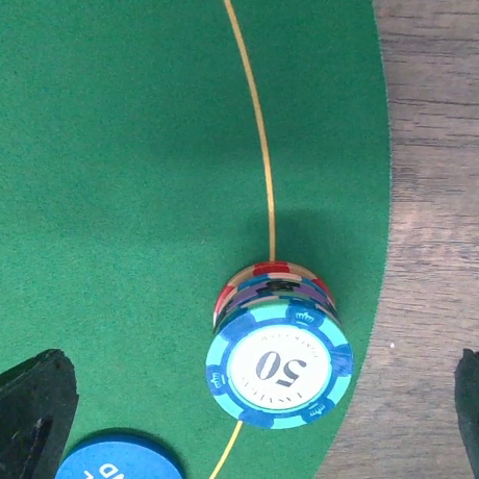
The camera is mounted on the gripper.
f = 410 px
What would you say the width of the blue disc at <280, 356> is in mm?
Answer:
40
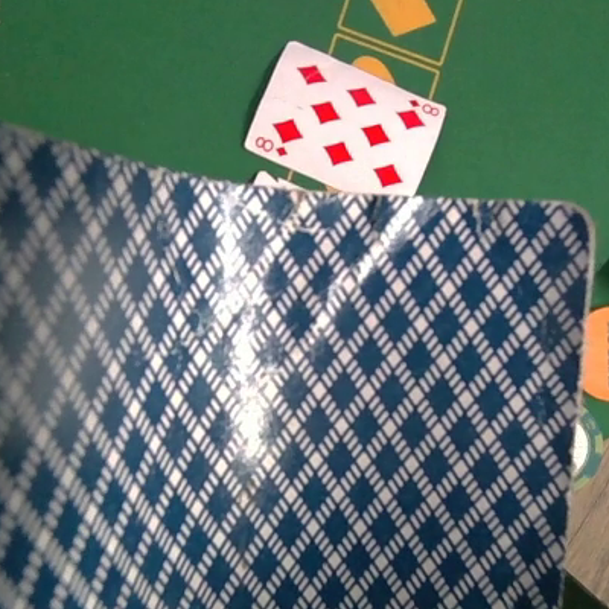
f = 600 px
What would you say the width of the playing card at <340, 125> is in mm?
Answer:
58
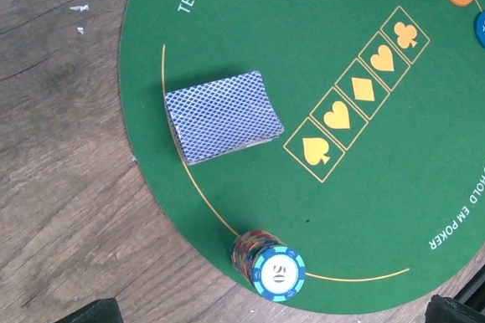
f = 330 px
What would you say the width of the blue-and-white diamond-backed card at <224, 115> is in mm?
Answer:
87
